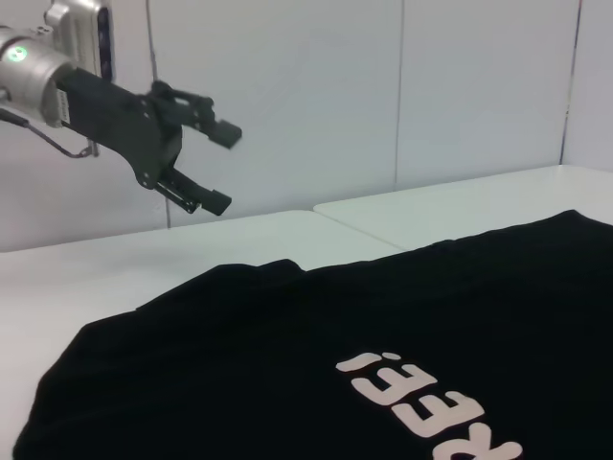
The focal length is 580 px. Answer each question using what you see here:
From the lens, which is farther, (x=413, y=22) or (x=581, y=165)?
(x=581, y=165)

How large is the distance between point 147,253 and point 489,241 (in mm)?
418

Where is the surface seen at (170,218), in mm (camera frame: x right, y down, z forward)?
(-201, -17, 817)

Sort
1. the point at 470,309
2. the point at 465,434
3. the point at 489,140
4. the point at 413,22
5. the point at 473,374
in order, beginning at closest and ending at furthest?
the point at 465,434, the point at 473,374, the point at 470,309, the point at 413,22, the point at 489,140

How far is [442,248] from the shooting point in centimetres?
69.1

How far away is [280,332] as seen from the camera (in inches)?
18.69

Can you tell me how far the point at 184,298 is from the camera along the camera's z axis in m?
0.53

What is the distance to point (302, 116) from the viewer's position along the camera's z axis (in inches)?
34.48

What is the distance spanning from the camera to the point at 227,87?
2.644ft

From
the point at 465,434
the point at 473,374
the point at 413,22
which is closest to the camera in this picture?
the point at 465,434

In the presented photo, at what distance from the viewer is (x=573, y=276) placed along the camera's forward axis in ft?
1.97

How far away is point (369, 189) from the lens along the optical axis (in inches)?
38.56

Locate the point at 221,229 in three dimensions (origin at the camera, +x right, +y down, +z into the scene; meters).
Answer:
(-0.125, -0.002, 0.796)

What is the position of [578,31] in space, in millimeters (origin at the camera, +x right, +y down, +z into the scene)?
(498, -374, 1096)

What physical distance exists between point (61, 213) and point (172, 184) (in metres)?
0.27

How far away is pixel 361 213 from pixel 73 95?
46.5 centimetres

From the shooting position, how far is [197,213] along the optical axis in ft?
2.73

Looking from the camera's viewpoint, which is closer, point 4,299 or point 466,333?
point 466,333

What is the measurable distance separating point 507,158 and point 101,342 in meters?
0.88

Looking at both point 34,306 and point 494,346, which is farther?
point 34,306

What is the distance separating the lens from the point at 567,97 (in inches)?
44.88

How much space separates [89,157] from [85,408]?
446 millimetres

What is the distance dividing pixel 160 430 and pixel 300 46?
627mm
